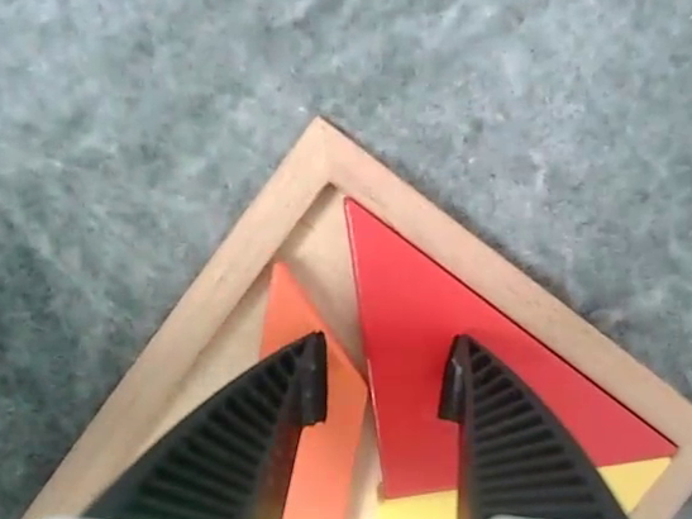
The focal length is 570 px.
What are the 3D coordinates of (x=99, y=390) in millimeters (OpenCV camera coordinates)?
(-57, 30, 134)

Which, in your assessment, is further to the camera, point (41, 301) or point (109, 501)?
point (41, 301)

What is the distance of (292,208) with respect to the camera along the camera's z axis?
12.6 cm

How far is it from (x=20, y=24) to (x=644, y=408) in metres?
0.162

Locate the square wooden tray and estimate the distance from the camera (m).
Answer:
(224, 258), 0.128 m

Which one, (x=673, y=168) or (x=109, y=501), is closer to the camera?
(x=109, y=501)

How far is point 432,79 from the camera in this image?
127 millimetres

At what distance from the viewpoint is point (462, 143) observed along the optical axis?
0.128 meters

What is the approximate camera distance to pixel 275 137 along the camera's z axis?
0.128 m

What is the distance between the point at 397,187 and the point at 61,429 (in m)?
0.095

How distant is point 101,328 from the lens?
0.433ft

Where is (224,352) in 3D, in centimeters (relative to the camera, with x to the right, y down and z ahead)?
(-2.8, 2.1, 13.1)

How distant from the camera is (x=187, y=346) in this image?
0.429 feet

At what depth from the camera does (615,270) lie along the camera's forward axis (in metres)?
0.132

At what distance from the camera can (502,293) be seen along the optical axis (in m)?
0.127

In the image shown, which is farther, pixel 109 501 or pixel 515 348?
pixel 515 348

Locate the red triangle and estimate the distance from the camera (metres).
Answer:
[472, 320], 0.128 metres

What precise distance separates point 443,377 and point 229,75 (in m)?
0.082

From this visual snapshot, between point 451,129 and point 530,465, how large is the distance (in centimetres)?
7.3
